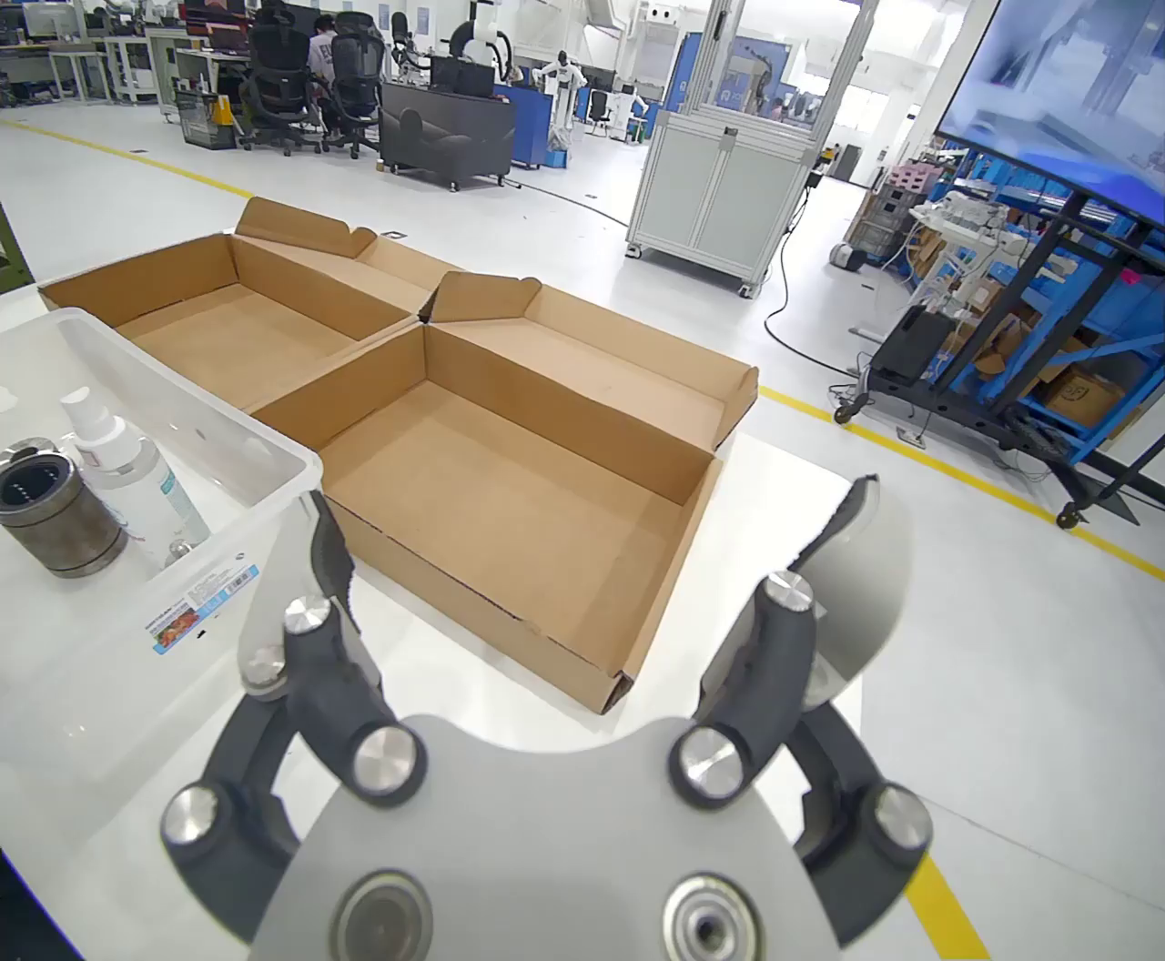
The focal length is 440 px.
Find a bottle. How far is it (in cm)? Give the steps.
Location: (127, 482)
Edge pixels: (99, 496), (158, 449)
Apparent size = √((158 - 99)² + (496 - 449)²) = 75 px
True size ≈ 4.2 cm
Depth = focal length × true size / apparent size = 440 × 4.2 / 75 = 24.6 cm
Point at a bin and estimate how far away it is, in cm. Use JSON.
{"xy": [271, 473], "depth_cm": 29.0}
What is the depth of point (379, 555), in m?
0.305
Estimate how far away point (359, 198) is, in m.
2.680
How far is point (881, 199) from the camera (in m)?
3.437
